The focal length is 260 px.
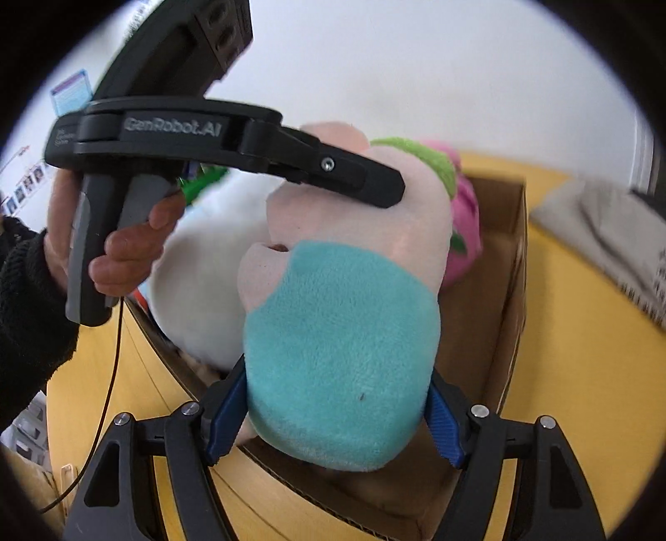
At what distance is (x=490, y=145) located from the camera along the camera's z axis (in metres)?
0.495

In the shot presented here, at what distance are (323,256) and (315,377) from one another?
48 millimetres

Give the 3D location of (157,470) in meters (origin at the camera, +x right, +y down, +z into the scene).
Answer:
(-0.190, 0.195, 0.169)

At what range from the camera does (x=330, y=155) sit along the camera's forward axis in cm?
8.4

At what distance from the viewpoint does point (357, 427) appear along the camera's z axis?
84mm

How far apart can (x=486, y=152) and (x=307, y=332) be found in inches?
27.10

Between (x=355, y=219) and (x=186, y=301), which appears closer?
(x=355, y=219)

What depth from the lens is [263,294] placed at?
10.9cm

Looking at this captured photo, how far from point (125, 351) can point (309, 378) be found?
417mm

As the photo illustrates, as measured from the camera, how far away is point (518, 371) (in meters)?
0.169

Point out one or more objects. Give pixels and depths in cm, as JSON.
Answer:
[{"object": "white plush", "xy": [203, 283], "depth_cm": 16.0}, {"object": "pink plush", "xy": [463, 233], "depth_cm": 19.0}]

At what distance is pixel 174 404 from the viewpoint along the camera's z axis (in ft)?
0.751

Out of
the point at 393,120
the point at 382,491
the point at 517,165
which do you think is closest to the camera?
the point at 382,491

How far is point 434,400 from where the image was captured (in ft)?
0.295

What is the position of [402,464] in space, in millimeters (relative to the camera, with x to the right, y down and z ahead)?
(48, 125, 146)

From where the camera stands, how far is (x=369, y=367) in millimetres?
88

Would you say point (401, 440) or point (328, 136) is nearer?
point (401, 440)

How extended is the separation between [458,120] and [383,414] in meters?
0.700
